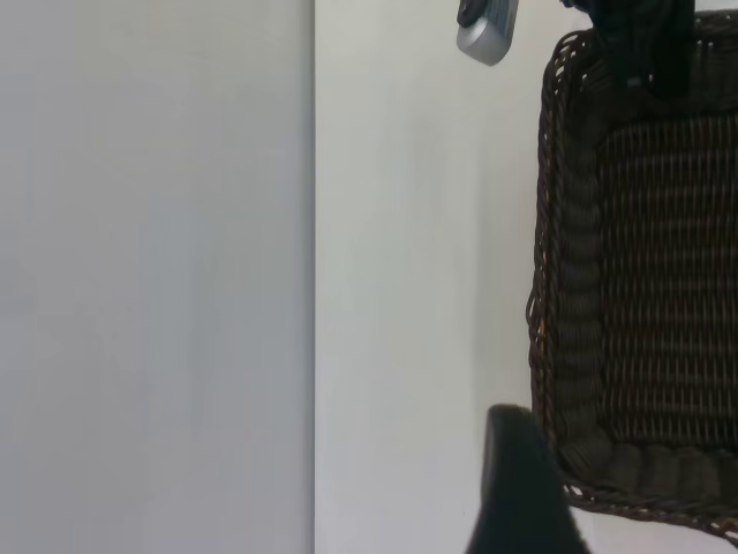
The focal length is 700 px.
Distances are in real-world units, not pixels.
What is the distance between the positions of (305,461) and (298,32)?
0.431 m

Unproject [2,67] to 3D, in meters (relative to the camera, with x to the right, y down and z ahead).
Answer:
(-0.243, -0.142, 0.463)

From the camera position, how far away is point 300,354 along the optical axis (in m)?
0.697

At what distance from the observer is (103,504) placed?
504mm

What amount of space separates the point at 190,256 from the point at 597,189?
1.061ft

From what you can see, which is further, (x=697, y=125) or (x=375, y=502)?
(x=375, y=502)

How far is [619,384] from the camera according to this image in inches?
19.86

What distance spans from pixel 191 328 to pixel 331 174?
0.768 feet

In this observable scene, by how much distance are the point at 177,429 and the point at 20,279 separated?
16.7 centimetres

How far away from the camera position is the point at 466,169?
2.125 ft

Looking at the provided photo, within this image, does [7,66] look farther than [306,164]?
No

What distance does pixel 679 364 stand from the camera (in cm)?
48.9

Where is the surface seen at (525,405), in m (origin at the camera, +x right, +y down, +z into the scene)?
(0.125, 0.102, 0.598)

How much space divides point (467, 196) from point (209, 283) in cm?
24.3

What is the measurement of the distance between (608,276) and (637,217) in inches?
1.83

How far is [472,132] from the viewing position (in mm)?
648

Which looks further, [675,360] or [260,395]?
[260,395]

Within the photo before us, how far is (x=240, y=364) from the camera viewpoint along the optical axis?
62.5 centimetres

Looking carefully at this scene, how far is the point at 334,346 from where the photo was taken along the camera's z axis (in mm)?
704

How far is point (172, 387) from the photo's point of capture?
554mm

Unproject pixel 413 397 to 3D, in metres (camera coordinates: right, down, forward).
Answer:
(0.034, 0.105, 0.657)
